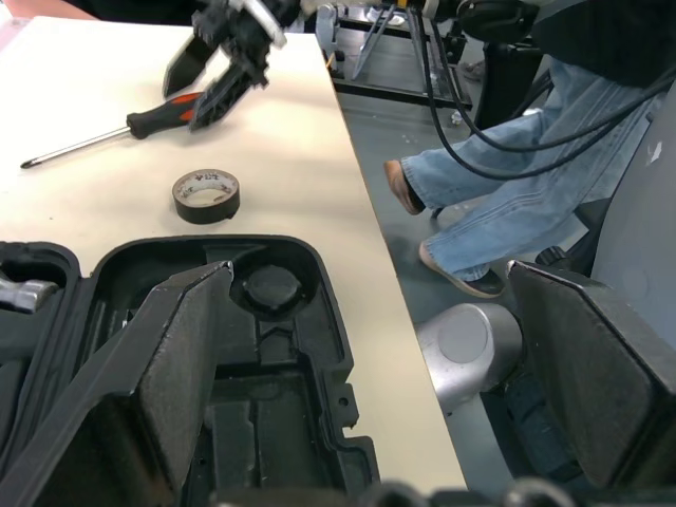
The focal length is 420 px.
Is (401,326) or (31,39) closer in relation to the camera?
(401,326)

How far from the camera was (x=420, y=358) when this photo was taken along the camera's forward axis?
0.265m

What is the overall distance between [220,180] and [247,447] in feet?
0.728

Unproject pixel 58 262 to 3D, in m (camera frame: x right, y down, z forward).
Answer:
(-0.170, 0.005, 0.252)

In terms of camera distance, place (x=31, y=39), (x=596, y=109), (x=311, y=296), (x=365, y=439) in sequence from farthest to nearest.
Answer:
1. (x=596, y=109)
2. (x=31, y=39)
3. (x=311, y=296)
4. (x=365, y=439)

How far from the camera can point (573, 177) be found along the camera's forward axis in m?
0.823

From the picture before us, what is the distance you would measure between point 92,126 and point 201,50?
12.8cm

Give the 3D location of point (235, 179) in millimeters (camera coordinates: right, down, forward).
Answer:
(-84, -63, 343)

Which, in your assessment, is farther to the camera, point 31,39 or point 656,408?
point 31,39

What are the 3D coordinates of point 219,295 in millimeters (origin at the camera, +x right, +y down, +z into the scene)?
(-27, 9, 96)

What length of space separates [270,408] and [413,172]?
33.07 inches

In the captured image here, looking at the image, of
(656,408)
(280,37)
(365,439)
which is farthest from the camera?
(280,37)

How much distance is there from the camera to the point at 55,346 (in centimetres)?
21.2

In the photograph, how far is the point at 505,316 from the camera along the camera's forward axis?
43.2cm

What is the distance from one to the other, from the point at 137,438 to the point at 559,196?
933 mm

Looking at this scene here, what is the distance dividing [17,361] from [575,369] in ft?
0.806

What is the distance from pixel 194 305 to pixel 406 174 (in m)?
0.958

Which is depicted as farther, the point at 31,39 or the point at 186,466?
the point at 31,39

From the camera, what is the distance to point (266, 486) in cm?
19.9

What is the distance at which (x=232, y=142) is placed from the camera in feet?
1.306

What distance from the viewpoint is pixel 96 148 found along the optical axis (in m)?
0.361

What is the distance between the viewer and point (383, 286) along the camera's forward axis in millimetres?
304

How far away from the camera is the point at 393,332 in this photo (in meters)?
0.276
